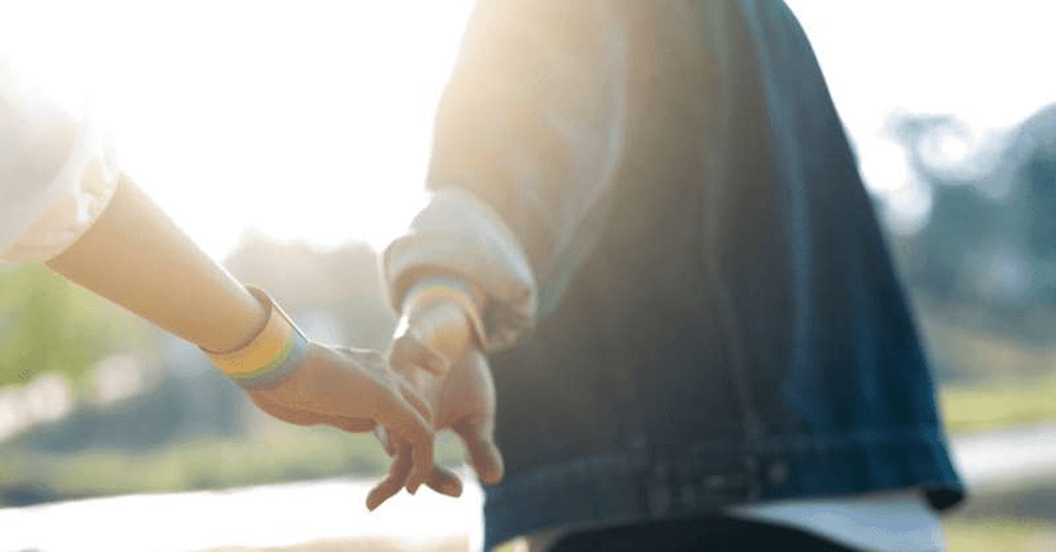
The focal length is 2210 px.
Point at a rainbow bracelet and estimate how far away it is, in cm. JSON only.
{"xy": [264, 350], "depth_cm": 165.3}
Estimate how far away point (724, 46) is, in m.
1.944
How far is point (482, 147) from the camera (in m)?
1.910
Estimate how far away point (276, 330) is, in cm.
165.6
